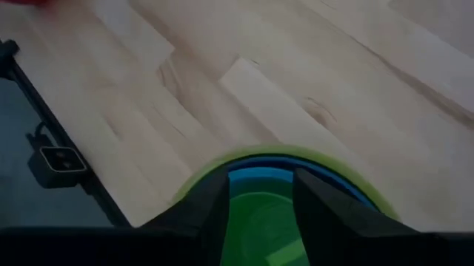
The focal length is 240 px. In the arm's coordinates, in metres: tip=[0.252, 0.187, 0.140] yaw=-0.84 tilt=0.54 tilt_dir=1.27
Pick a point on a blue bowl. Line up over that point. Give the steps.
Blue bowl: at (258, 176)
Spot straight below the gripper: (281, 168)
Error right in the picture ≈ -0.017 m
Error up in the picture ≈ -0.005 m
Picture right, in the arm's axes = (cos(yaw), sin(yaw)) = (cos(-0.84), sin(-0.84)) = (0.667, -0.745)
Picture up, in the arm's axes = (-sin(yaw), cos(yaw)) = (0.745, 0.667)
Move = error right × picture right + error up × picture up = -0.017 × (0.667, -0.745) + (-0.005) × (0.745, 0.667) = (-0.015, 0.009) m
New position = tip + move = (0.252, 0.187) + (-0.015, 0.009) = (0.237, 0.196) m
Length of the move = √((-0.015)² + 0.009²) = 0.017 m
Lined up to begin with (within 0.02 m)? 0.017 < 0.02, so yes
